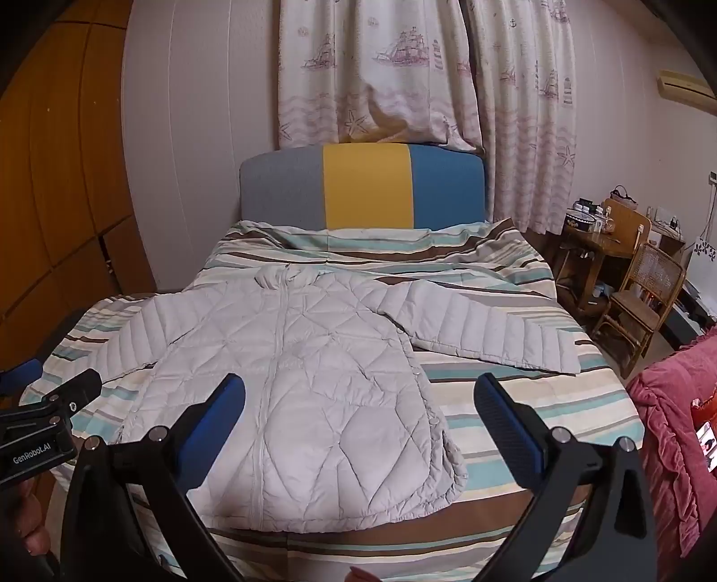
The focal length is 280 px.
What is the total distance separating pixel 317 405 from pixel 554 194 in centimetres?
166.1

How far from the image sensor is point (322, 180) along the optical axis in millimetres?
1097

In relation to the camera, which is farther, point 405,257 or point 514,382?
point 405,257

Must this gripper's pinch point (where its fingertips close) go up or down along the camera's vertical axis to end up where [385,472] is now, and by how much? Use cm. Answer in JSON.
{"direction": "down", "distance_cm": 17.3}

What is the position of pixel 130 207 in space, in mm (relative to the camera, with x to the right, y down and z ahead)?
(-1497, -602, 1282)

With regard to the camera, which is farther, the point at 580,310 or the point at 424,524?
the point at 580,310

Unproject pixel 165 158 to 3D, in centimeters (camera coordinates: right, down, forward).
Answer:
(-114.9, -84.0, 118.8)

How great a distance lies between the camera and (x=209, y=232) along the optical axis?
1.478m

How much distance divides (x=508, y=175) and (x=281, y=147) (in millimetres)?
1149

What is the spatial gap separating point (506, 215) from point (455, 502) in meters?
1.385

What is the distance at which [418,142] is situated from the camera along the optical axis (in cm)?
112.3

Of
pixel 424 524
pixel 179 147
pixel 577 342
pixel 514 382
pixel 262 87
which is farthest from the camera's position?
pixel 179 147

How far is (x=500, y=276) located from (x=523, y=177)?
28.42 inches

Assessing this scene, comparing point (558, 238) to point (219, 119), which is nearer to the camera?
point (219, 119)

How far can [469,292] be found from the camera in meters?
0.679

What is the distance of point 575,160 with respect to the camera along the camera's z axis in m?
1.085

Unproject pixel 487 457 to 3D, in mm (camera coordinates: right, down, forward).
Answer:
(192, 234, 323)

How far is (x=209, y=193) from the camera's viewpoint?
134.6 cm

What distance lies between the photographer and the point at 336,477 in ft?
0.906

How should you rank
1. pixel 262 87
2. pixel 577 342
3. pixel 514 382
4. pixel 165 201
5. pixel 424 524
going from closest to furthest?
pixel 424 524 → pixel 514 382 → pixel 577 342 → pixel 262 87 → pixel 165 201

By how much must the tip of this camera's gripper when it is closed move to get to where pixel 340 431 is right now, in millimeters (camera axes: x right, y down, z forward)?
(-24, 142, 211)

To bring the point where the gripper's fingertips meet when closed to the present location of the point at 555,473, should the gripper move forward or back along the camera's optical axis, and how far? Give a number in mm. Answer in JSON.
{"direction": "back", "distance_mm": 82}

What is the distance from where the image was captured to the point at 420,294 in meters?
0.589

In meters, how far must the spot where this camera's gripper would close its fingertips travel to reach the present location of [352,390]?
0.301

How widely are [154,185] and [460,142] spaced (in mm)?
1774

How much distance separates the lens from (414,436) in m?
0.339

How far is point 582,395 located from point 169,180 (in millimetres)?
2034
